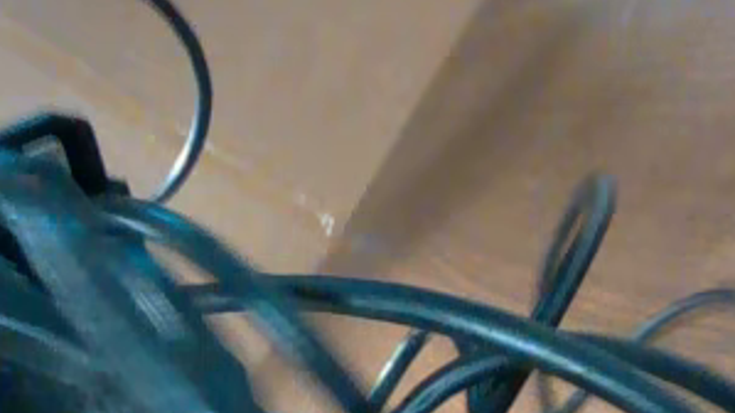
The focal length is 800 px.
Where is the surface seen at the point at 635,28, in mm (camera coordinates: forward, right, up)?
(578, 198, 130)

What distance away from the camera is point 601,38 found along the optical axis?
619 millimetres

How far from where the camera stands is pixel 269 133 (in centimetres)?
91.7

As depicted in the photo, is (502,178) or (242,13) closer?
(502,178)

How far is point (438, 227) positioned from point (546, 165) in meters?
0.143

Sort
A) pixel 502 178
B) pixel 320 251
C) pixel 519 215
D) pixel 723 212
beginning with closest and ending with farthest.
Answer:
pixel 723 212
pixel 519 215
pixel 502 178
pixel 320 251

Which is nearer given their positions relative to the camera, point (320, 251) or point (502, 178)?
point (502, 178)

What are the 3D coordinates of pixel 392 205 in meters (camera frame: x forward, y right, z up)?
(0.832, 0.028, 0.000)

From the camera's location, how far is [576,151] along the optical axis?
0.550 metres

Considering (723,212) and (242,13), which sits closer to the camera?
(723,212)

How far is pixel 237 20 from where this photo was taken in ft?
2.952

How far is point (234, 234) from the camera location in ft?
3.001

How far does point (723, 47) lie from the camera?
1.515 feet

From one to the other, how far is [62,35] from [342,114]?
0.988ft

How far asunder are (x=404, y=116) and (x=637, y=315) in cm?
59.1

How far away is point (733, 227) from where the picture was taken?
0.368 meters

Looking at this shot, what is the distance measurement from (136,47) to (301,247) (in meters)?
0.276

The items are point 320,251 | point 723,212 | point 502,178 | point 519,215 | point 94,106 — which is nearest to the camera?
point 723,212

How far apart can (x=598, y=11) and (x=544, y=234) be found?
23.4 centimetres

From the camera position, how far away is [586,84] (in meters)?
0.596

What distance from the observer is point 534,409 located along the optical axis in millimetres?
422

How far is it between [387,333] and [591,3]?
32.7cm

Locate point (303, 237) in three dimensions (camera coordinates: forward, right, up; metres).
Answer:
(0.933, -0.071, -0.037)
